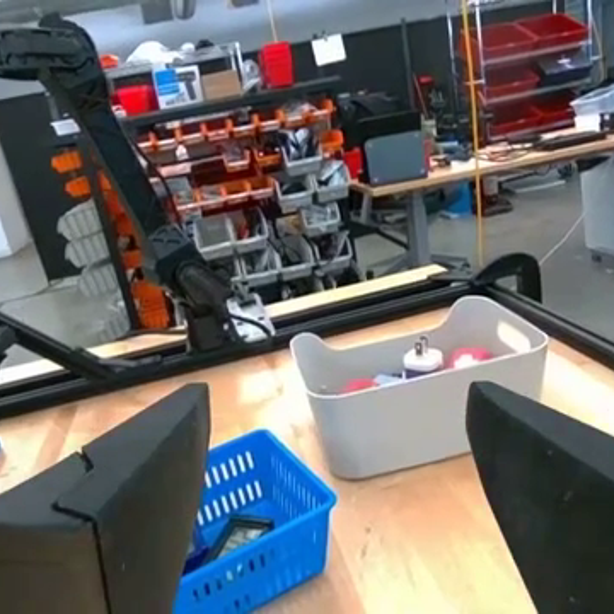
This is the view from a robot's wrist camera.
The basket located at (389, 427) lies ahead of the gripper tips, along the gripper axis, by 26.4cm.
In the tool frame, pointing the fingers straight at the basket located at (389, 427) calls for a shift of 7.0cm right and 17.5cm down.
